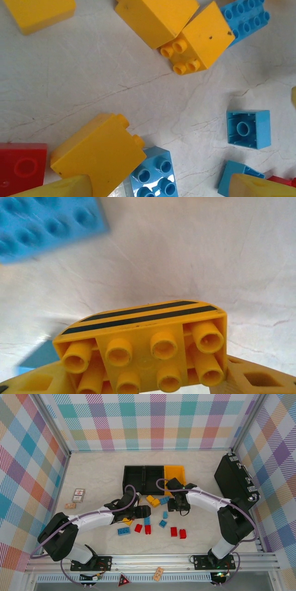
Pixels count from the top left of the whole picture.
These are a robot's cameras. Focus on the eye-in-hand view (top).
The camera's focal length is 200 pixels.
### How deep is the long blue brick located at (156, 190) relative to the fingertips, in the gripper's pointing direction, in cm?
Looks like 2.6 cm.

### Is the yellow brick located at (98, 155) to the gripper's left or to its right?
Pretty sure it's left.

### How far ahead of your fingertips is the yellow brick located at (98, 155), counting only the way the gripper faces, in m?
Roughly 0.012 m ahead of the tips.

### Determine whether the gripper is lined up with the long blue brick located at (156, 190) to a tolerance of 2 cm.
Nope.

